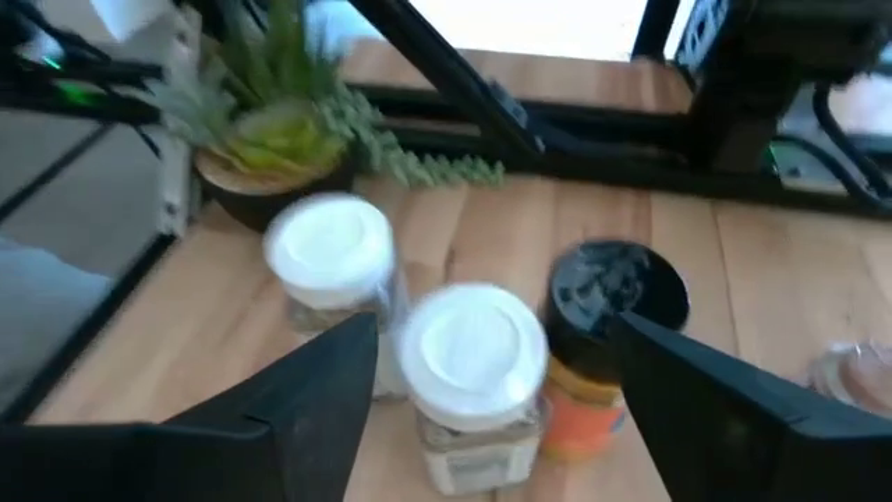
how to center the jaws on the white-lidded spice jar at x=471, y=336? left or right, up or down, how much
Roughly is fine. left by 0 cm, down by 2 cm
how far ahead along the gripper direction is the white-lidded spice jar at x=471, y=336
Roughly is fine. roughly 3 cm
